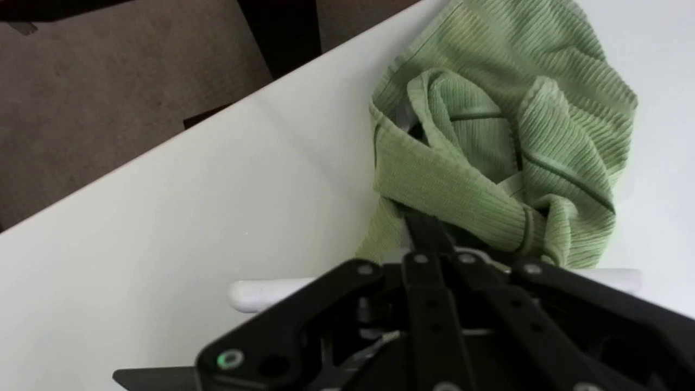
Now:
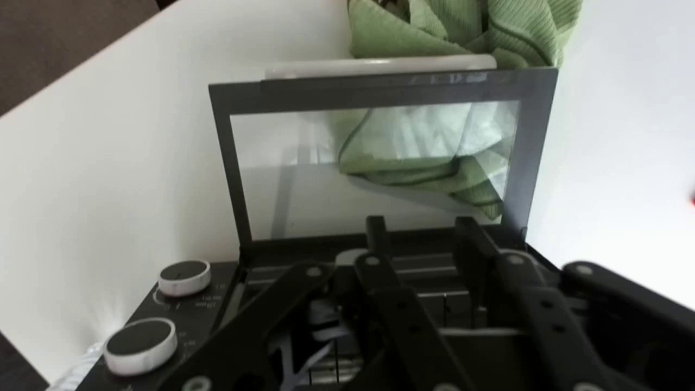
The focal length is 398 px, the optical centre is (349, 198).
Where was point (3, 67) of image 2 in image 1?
[27, 180]
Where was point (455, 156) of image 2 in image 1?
hidden
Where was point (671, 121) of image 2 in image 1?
out of view
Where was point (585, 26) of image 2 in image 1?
[633, 162]
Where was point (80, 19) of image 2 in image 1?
[108, 138]
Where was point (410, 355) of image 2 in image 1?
on the gripper
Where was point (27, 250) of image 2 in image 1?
out of view
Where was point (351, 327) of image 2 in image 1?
on the gripper
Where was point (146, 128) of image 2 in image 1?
[124, 267]
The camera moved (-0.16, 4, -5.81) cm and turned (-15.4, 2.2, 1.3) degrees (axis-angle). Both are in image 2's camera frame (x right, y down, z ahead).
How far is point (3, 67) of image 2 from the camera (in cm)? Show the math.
Same point in image 1: (27, 180)
Lens distortion: small
Without the rotation = (27, 180) rotated by (15.4, -2.2, -1.3) degrees = (-17, 75)
Disparity in x = -17 - 3 = -20 px
Pixels from centre = -17 - 349 = -366 px
Depth = (focal length × move right - pixels from centre × move ahead) / disparity = (398 × (-0.16) - (-366) × (-5.81)) / (-20) = (-63.68 - 2126.46) / (-20) = -2190.14 / (-20) = 109.5 cm
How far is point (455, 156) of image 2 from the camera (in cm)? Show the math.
Same point in image 1: hidden, so can't triangulate
Depth ≈ 34.8 cm
